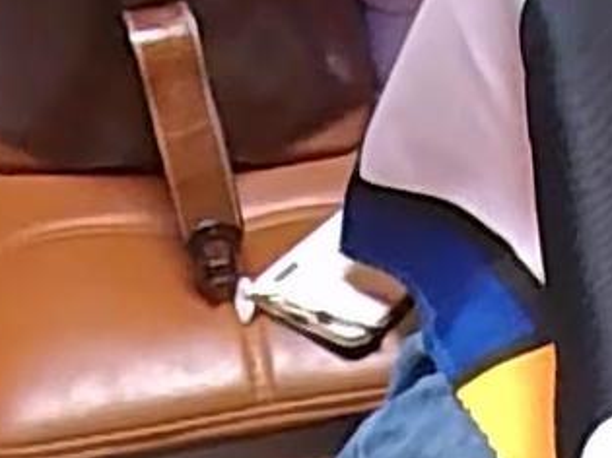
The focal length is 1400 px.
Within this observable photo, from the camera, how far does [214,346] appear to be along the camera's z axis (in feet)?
2.673

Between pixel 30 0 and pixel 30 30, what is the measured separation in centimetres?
2.3

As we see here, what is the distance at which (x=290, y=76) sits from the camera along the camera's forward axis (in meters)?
0.910

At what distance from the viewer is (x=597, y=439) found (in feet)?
1.232

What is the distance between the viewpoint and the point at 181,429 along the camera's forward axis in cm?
79.2

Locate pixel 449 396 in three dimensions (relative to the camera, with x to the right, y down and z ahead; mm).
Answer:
(60, 71, 587)

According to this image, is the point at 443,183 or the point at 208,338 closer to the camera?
the point at 443,183

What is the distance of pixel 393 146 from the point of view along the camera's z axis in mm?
709

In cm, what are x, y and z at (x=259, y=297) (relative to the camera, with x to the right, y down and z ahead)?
(-2.6, 3.9, 81.1)

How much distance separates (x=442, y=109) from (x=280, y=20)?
0.746 ft

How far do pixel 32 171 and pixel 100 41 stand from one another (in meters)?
0.123

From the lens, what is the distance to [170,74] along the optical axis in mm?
773

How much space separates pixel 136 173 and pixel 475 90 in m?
0.310

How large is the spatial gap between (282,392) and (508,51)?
27.3 centimetres

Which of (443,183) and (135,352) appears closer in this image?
(443,183)

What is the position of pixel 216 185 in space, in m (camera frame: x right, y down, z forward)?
(-0.048, -0.024, 0.789)

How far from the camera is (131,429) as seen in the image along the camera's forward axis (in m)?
0.794

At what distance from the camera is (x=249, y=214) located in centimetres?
90.0

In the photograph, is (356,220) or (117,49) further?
(117,49)

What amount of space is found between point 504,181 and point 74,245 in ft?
1.025

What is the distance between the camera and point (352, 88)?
926mm
